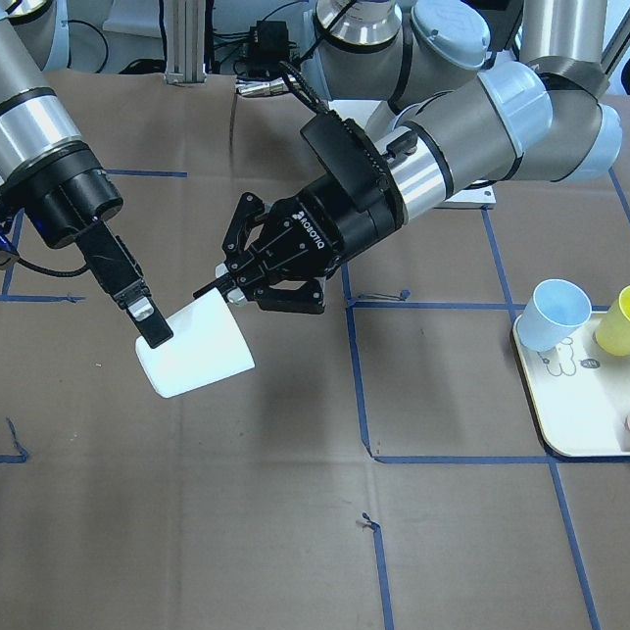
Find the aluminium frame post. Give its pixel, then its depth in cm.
(186, 21), 109.4 cm
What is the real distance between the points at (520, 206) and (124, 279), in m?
0.817
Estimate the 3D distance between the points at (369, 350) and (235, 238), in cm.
40.5
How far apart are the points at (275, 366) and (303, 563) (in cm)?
26.2
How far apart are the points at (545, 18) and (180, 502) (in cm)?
64.0
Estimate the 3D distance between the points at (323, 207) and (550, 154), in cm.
26.6
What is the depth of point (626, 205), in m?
1.103
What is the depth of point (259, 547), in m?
0.802
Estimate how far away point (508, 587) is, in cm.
79.5
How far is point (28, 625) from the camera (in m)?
0.748
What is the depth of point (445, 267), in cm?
102.9
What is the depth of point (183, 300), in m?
0.973
